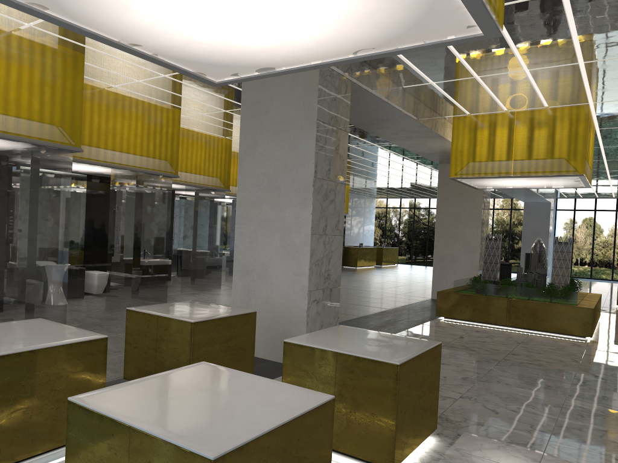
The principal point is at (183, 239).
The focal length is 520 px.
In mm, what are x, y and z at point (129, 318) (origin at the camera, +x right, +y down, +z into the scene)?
(-799, 1159, 7521)

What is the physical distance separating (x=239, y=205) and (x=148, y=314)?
3592mm

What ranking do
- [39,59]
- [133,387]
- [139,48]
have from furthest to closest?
[39,59]
[139,48]
[133,387]

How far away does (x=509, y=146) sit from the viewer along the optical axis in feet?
45.3

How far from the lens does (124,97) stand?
13773mm

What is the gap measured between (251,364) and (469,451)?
3026 millimetres

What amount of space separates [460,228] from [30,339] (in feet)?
62.8

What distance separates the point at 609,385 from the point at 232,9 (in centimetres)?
949

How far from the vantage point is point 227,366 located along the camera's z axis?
7384mm

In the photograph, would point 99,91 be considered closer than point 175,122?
Yes

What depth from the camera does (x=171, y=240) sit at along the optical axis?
73.2ft

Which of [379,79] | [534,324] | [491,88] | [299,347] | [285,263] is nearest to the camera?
[299,347]

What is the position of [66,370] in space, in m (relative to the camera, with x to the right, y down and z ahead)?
(-1.19, 1.33, 5.23)

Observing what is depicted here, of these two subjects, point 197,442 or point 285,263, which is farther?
point 285,263

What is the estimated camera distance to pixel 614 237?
36362mm

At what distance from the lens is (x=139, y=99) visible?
46.6 feet

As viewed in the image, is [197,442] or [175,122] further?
[175,122]

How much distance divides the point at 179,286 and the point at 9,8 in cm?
1340

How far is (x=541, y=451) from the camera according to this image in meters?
5.91

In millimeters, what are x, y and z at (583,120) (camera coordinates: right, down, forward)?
(9954, -2962, 12801)

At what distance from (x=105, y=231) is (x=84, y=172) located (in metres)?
2.25

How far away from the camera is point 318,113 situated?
8.99 meters

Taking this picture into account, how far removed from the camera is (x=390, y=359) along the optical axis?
17.0 ft
